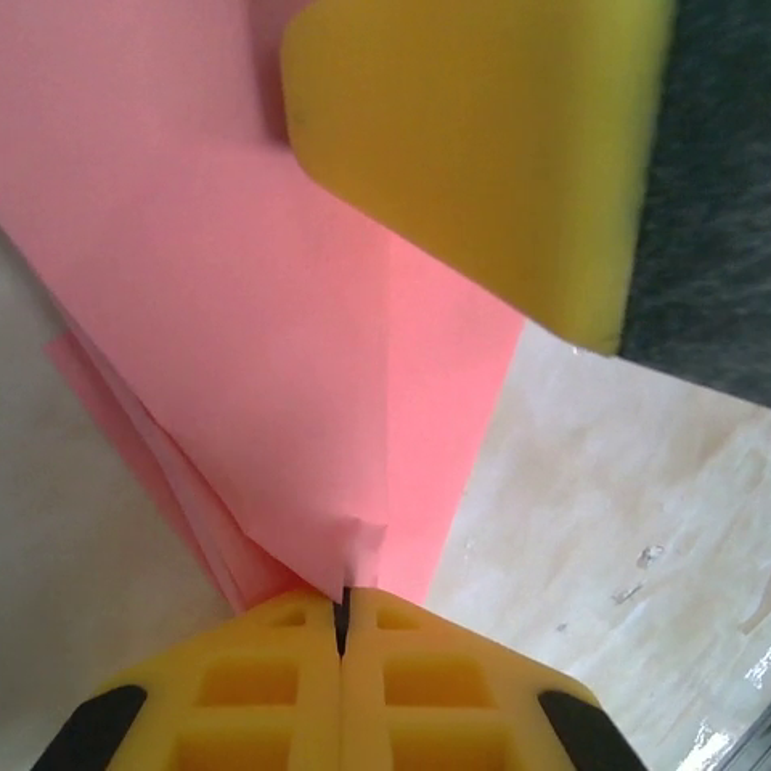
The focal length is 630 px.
How much do the fingers need to go left or right to get in line with the paper seen at (252, 289)? Reply in plain English.
My estimate is 1.1 cm to the left.
Based on the wrist camera, what up or down move of the end effector aligns it with the paper seen at (252, 289)? Reply in plain English.
Offset is 5.0 cm up.
